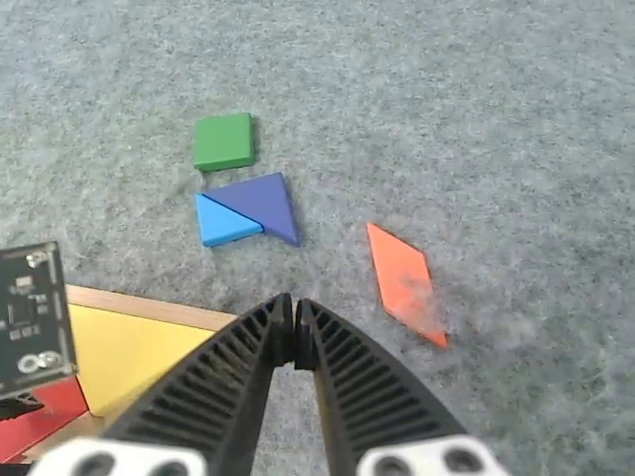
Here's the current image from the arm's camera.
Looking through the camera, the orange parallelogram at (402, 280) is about 23 centimetres away.
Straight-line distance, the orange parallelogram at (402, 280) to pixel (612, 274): 11 centimetres.
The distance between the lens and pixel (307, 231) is 25 centimetres.
